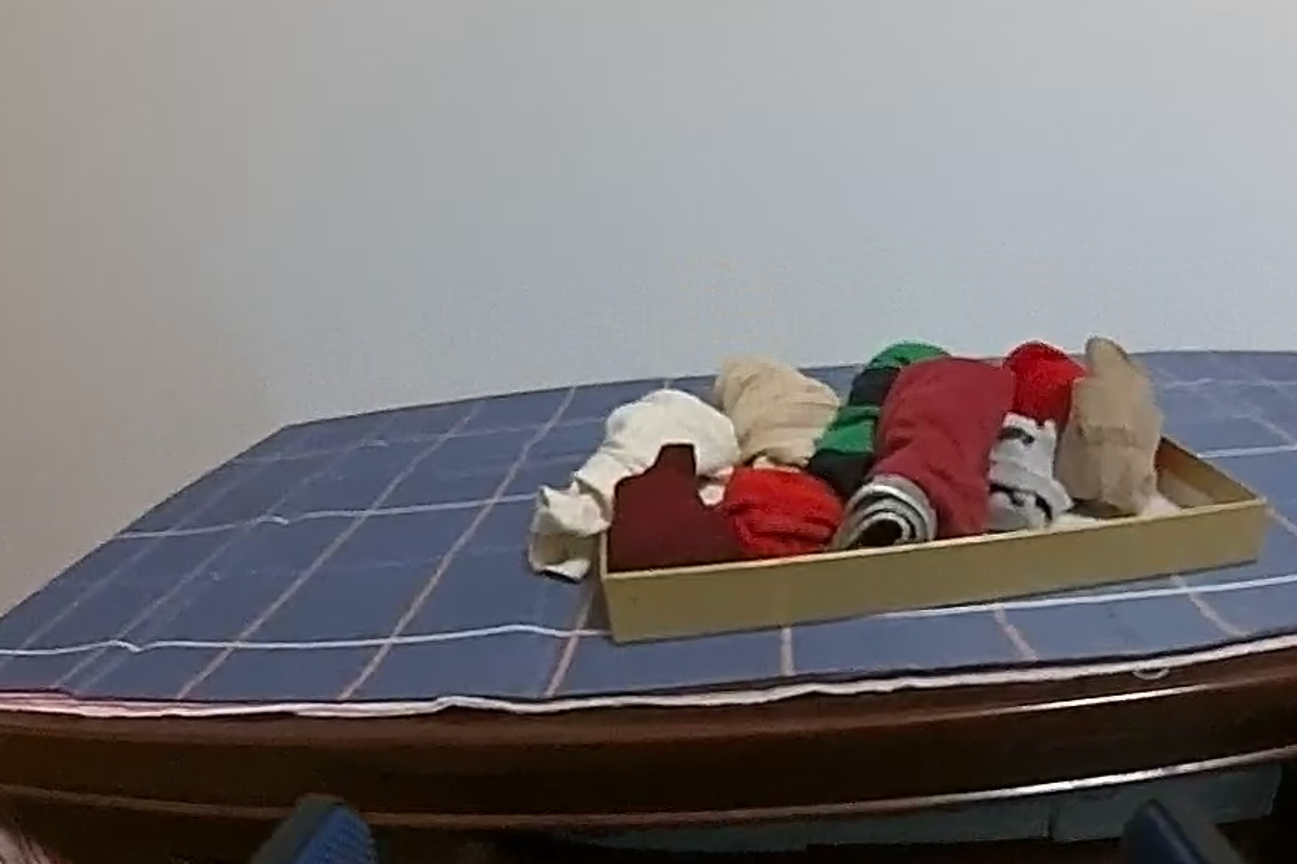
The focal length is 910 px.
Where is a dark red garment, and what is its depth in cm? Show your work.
Position in the image: (944, 414)
Edges: (876, 431), (990, 454)
Span in the image = √((990 − 876)² + (454 − 431)²) = 116 px
Real span ≈ 5.3 cm
Distance from the camera = focal length × real span ÷ span in the image = 910 × 5.3 ÷ 116 = 41.6 cm
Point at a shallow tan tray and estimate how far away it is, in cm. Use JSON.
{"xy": [1215, 528], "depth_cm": 35.8}
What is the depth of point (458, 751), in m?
0.322
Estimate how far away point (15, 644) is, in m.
0.410
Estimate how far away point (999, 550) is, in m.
0.351
